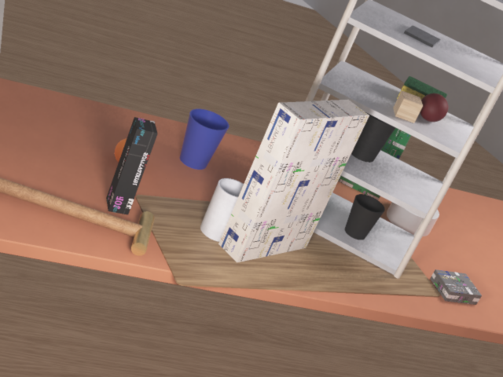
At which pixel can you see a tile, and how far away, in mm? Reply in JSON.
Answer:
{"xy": [422, 36], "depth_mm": 1824}

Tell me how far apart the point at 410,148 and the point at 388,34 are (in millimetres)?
3338

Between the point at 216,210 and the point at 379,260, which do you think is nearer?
the point at 216,210

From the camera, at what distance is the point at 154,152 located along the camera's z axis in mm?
2005

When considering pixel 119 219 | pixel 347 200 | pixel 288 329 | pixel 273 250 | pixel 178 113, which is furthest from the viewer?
pixel 178 113

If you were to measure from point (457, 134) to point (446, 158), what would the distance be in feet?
10.887

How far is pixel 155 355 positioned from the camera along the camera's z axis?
2884 mm

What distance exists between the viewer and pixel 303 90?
17.079ft

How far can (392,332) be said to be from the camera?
136.70 inches

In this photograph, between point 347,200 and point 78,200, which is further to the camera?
point 347,200

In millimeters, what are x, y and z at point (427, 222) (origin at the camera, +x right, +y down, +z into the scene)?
(346, 67, 1858)

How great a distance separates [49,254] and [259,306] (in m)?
1.777

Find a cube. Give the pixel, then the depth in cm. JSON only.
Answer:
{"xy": [408, 107], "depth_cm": 182.5}

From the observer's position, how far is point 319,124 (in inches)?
65.30

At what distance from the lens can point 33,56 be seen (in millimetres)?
4331

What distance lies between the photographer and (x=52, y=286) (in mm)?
2985

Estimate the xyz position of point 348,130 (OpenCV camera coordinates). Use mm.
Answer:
(177, -106, 1733)

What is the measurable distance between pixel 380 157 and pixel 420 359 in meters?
1.572

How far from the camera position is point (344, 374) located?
3152 millimetres
